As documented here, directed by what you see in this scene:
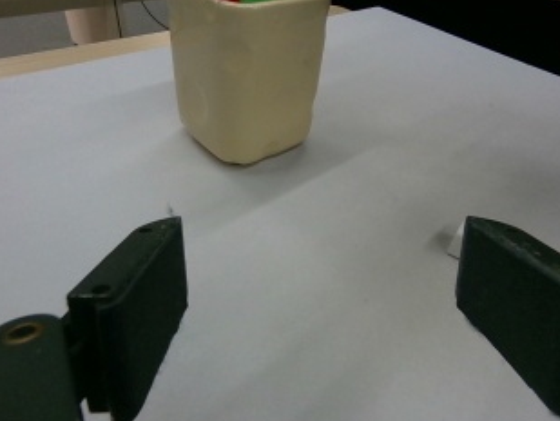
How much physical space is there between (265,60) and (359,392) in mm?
183

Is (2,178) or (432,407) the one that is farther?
(2,178)

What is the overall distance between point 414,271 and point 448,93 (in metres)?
0.263

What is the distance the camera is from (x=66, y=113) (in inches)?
12.71

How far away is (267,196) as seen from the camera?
0.268m

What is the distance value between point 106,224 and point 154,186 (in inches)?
1.70

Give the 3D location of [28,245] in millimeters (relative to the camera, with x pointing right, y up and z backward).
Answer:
(-139, -20, -220)

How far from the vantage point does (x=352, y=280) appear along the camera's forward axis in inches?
8.72

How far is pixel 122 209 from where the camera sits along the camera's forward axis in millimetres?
247

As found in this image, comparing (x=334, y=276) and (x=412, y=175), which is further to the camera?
(x=412, y=175)

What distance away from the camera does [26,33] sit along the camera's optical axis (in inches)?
80.42

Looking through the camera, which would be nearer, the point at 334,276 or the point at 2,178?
the point at 334,276

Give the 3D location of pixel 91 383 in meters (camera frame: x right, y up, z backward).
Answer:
(-0.031, -0.029, -0.066)

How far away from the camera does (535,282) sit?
7.5 centimetres

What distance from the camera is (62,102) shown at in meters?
0.335

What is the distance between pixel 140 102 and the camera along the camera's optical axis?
1.137 ft

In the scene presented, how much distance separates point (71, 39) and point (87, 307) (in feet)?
7.759

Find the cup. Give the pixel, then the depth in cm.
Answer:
[251,71], 23.0 cm
